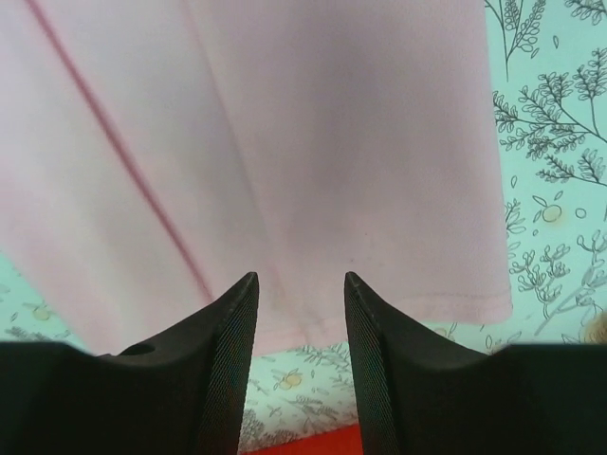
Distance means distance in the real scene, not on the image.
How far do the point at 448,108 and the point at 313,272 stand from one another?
10.3 centimetres

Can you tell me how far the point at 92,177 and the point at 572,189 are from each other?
22.9cm

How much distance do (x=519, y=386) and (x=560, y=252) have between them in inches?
7.60

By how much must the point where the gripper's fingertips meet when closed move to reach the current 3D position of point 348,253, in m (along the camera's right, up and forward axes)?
(0.025, 0.008, 0.046)

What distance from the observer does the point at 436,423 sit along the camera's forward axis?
2.10 inches

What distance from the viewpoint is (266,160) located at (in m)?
0.173

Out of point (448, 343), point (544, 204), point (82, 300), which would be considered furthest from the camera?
point (82, 300)

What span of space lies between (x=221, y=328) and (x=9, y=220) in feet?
0.565

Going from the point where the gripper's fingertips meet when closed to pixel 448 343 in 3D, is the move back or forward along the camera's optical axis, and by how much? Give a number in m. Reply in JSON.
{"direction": "back", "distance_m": 0.069}

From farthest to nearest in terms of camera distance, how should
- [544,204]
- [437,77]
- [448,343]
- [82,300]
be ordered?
[82,300] > [544,204] > [437,77] > [448,343]

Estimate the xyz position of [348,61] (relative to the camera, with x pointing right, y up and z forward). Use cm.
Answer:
(1.8, 6.9, 15.1)

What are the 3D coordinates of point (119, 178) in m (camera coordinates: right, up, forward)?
(-0.089, 0.026, 0.179)

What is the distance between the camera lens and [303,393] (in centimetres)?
25.0

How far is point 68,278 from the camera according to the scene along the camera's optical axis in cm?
21.0

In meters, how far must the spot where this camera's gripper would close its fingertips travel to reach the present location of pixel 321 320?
0.077

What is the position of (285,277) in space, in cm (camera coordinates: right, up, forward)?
(-1.0, -2.5, 20.4)

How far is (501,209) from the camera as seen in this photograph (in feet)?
0.590

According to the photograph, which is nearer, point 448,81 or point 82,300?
point 448,81

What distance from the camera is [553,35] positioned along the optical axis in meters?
0.144

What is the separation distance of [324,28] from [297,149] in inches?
1.96

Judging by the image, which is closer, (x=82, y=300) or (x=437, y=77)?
(x=437, y=77)

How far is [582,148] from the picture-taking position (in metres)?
0.164

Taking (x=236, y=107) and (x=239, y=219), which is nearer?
(x=236, y=107)

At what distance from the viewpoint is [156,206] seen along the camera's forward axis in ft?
0.609

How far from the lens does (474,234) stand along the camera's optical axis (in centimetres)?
18.7

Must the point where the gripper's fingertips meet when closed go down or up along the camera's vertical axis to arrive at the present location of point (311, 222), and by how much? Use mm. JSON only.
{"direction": "up", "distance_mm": 24}

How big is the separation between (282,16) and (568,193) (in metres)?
0.152
